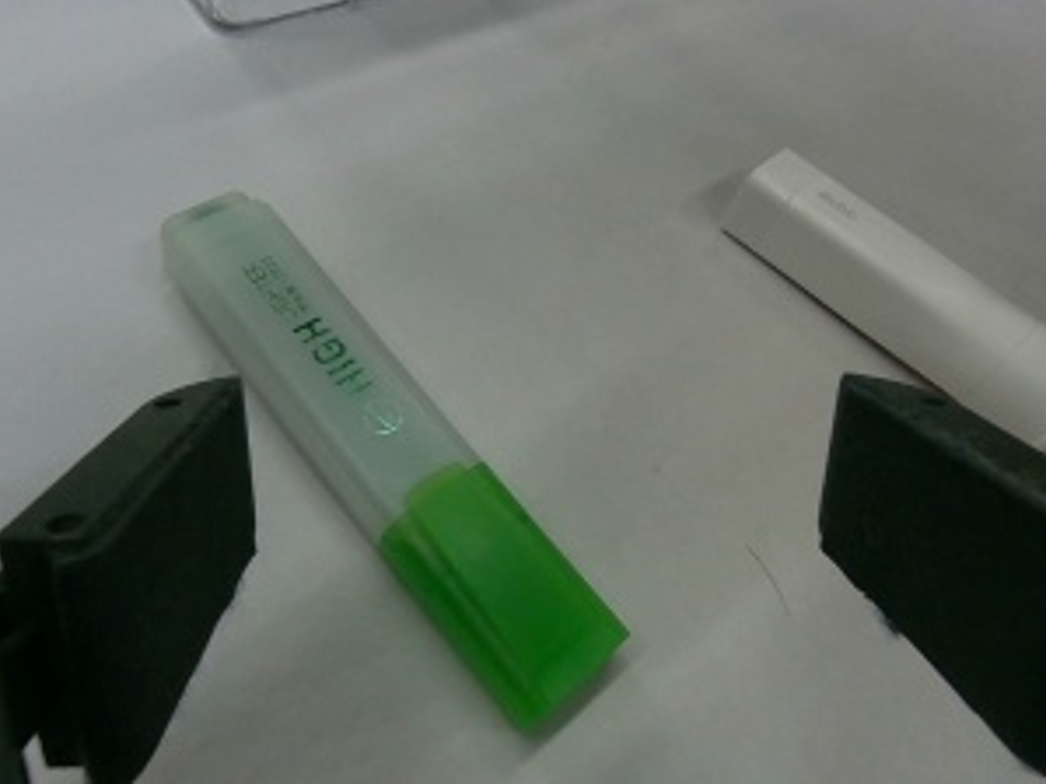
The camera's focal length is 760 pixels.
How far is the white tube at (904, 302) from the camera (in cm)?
16.9
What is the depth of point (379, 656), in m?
0.128
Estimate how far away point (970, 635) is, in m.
0.076
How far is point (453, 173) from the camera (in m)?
0.196
